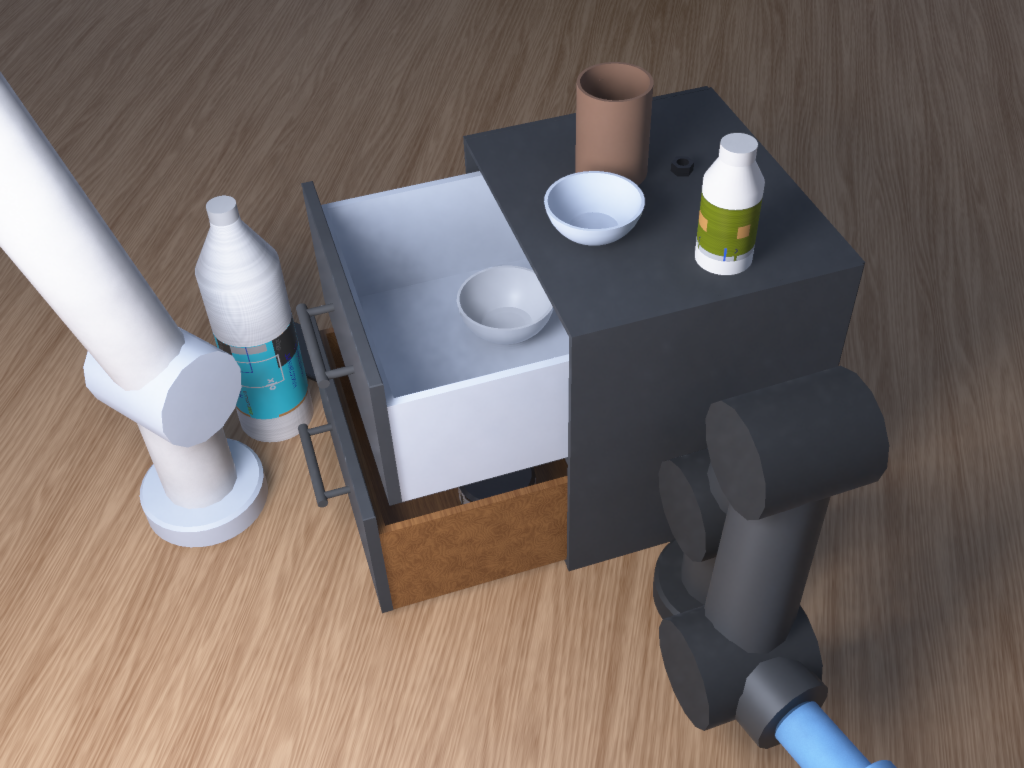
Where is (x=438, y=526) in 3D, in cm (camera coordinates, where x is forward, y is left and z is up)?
(105.5, 7.0, -13.6)

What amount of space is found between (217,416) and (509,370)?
13.22 inches

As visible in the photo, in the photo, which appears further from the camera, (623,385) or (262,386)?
(262,386)

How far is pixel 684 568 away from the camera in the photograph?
108.7 cm

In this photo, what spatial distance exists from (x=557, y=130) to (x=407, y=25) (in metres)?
0.972

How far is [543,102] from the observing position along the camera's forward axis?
1802 millimetres

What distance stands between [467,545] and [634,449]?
192mm

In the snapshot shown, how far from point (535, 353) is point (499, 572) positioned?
229 mm

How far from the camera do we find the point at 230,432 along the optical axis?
1312mm

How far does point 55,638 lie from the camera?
112.1 cm

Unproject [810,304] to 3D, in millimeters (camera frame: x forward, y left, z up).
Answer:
(987, -267, 71)

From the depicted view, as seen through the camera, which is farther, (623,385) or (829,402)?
(623,385)

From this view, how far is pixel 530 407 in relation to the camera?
38.56 inches

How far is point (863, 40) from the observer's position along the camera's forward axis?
191.2 centimetres

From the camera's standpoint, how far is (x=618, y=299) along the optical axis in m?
0.951

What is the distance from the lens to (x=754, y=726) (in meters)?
0.895

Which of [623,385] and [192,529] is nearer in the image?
[623,385]
